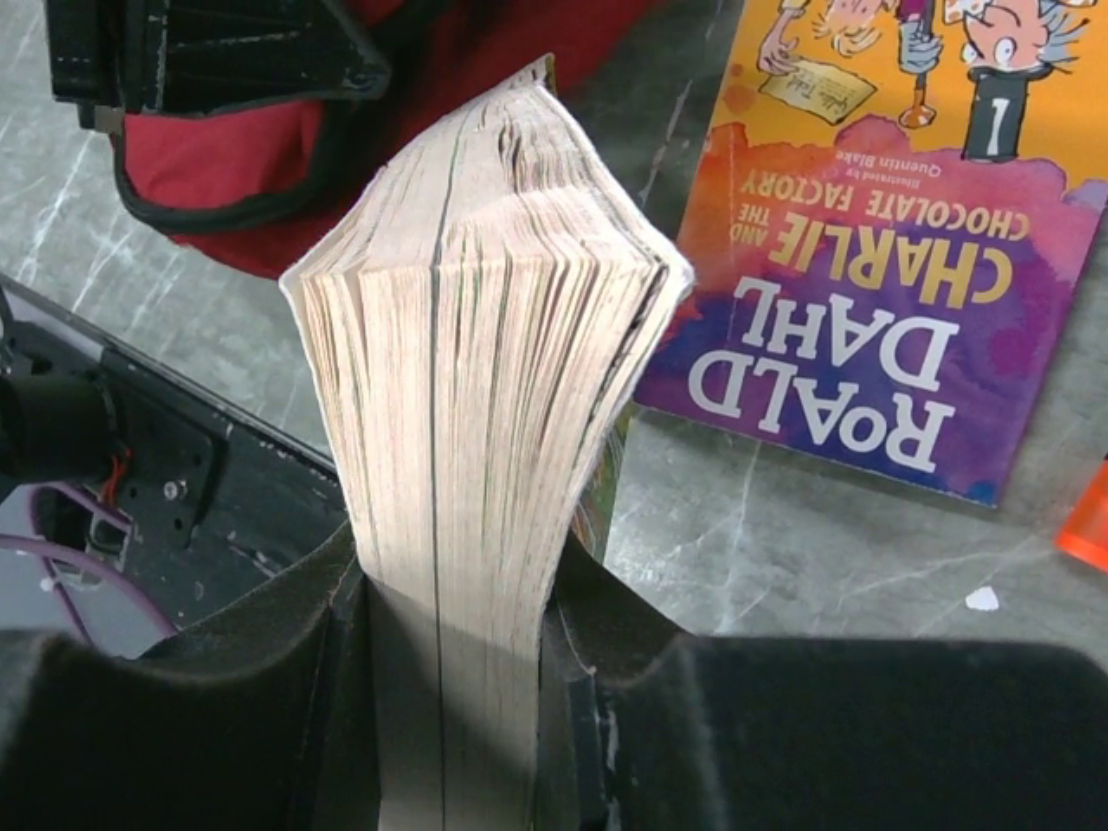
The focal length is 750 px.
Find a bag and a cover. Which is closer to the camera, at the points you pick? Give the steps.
Bag: at (243, 180), depth ≈ 29.6 cm
Cover: at (925, 120), depth ≈ 25.4 cm
Compare the depths: 25.4 < 29.6
Closer: cover
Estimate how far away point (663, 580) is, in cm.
31.3
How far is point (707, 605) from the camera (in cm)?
30.5
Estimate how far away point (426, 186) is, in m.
0.111
